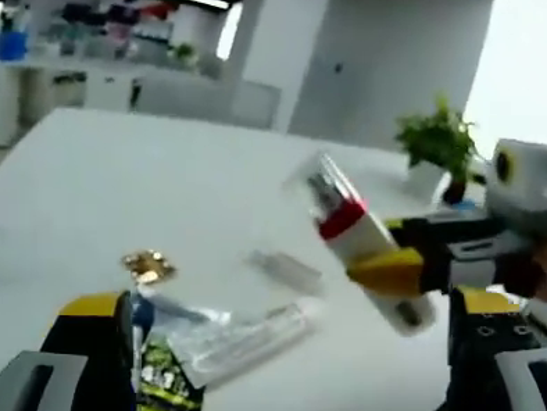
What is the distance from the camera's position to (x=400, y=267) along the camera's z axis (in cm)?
17.0

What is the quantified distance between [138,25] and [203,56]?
140.3 cm

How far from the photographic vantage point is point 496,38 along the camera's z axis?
1625mm

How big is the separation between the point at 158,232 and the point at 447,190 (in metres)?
1.030

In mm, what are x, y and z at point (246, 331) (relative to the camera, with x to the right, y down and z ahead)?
(-30, 138, 301)

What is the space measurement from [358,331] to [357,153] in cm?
114.0

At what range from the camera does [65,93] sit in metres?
3.059

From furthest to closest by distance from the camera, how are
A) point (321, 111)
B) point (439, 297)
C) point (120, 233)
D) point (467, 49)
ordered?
1. point (321, 111)
2. point (467, 49)
3. point (439, 297)
4. point (120, 233)

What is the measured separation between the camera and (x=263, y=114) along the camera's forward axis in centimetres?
206.4

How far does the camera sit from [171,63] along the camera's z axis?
3677 millimetres

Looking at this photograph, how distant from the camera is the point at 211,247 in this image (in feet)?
1.499

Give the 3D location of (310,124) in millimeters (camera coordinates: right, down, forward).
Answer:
(469, -1026, 3631)

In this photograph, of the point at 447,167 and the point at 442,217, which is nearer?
the point at 442,217

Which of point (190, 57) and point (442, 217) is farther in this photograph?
point (190, 57)

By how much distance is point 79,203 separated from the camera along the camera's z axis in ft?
1.437

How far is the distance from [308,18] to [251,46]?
67.5 cm

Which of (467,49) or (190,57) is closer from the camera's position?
(467,49)

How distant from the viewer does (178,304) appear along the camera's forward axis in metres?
0.333

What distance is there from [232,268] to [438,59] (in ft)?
8.868

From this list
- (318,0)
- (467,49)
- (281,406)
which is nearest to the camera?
(281,406)

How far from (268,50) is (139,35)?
302.0 centimetres

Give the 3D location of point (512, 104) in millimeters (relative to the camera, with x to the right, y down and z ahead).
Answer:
(1881, -718, 1641)

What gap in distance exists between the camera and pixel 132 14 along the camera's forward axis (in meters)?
3.703
